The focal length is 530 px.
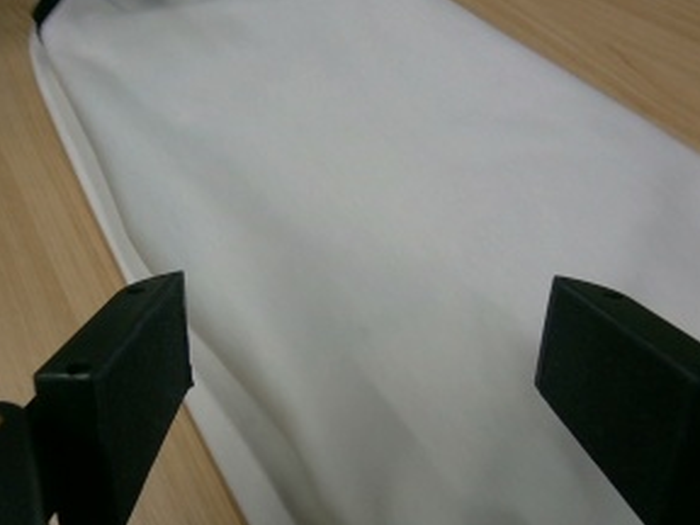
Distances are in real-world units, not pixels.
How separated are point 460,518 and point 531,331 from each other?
0.060m

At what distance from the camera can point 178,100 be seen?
0.747 ft

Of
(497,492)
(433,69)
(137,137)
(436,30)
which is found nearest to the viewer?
(497,492)

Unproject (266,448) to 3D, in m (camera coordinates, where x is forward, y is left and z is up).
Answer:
(0.135, 0.022, -0.048)

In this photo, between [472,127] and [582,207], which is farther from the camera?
[472,127]

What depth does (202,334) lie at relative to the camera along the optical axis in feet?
0.509

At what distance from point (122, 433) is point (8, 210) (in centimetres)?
15.3

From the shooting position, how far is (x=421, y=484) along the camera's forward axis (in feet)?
0.431

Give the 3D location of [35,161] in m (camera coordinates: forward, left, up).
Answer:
(0.200, 0.124, 0.040)

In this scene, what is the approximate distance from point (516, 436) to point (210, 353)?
0.087m

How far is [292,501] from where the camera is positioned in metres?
0.127

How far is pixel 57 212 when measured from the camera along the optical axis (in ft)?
0.603

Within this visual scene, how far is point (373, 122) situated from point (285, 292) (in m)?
0.093

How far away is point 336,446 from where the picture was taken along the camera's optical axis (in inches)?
5.35

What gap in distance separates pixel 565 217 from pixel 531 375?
6.5 centimetres

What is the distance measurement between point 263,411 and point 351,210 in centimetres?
8.0

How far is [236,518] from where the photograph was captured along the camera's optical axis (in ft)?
0.407

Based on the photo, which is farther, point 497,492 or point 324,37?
point 324,37

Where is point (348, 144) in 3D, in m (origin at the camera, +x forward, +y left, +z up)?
(0.212, 0.001, 0.047)

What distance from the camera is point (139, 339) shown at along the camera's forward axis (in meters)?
0.077

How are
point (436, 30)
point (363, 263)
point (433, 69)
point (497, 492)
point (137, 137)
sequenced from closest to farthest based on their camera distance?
point (497, 492)
point (363, 263)
point (137, 137)
point (433, 69)
point (436, 30)

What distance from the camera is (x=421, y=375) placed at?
0.150m

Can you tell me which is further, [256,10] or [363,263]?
[256,10]
